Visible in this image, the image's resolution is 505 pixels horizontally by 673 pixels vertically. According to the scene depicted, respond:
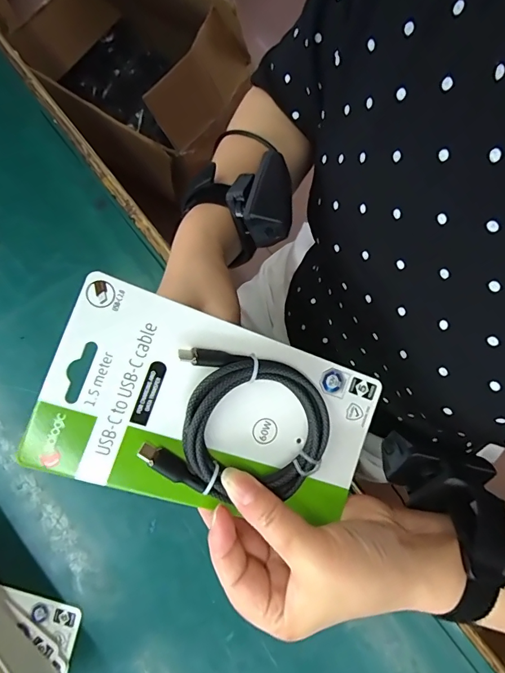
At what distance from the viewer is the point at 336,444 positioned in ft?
0.821

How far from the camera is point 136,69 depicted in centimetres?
121.7

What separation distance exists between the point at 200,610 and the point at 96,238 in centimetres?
32.8

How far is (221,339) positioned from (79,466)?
0.095m

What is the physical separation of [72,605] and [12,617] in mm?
46

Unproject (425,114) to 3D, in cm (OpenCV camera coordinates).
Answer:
(8.9, -11.4, 21.2)

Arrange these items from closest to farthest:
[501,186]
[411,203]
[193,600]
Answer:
[501,186] → [411,203] → [193,600]

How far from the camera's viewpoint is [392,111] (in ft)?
0.755

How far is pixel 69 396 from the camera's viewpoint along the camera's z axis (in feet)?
0.666

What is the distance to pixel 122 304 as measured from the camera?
0.688ft

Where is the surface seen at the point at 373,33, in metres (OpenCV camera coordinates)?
(0.068, -0.172, 0.234)

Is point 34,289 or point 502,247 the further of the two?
point 34,289

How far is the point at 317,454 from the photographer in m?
0.231

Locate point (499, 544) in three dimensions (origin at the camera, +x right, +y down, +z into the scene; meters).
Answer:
(0.135, 0.114, 0.226)

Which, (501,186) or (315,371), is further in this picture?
(315,371)

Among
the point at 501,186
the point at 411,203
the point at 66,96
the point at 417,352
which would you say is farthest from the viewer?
the point at 66,96

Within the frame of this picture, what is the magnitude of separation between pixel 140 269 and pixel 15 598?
0.949ft

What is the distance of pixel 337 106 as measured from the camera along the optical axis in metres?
0.280

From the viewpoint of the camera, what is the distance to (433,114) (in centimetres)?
20.9

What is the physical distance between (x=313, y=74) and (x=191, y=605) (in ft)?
1.334

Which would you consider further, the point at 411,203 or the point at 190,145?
the point at 190,145

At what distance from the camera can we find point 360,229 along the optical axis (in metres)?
0.274

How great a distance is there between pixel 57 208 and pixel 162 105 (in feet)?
1.915
